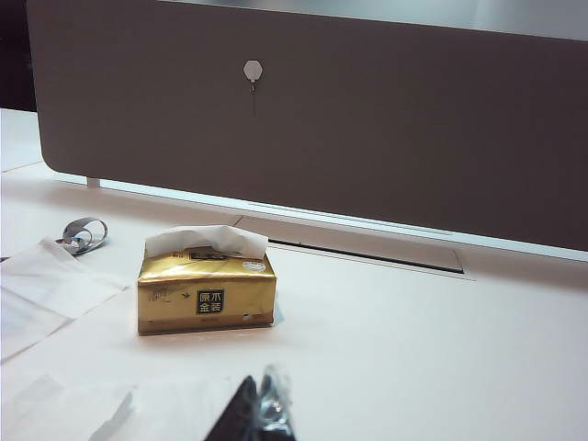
Estimate the camera's range to the point at (396,141).

about 69.1 cm

how far between the point at (504,190) and the point at (132,89)

about 65.6 cm

What's the distance between the point at (396,141) and the point at (404,407)?

about 44.9 cm

Tell me the distance from the viewpoint to the point at (404,407).

about 35.4 cm

